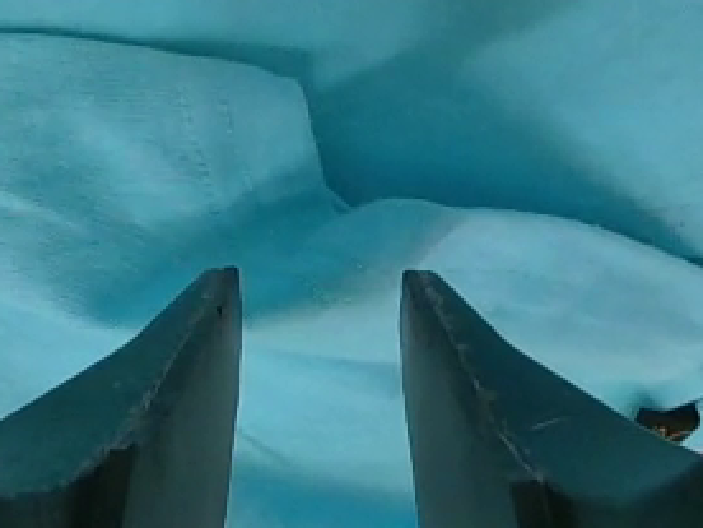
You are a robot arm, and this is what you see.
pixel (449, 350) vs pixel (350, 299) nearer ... pixel (449, 350)
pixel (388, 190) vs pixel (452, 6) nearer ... pixel (452, 6)
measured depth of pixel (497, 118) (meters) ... 0.177
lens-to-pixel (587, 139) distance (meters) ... 0.182
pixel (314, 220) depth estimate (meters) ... 0.176
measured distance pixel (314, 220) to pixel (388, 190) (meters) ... 0.018
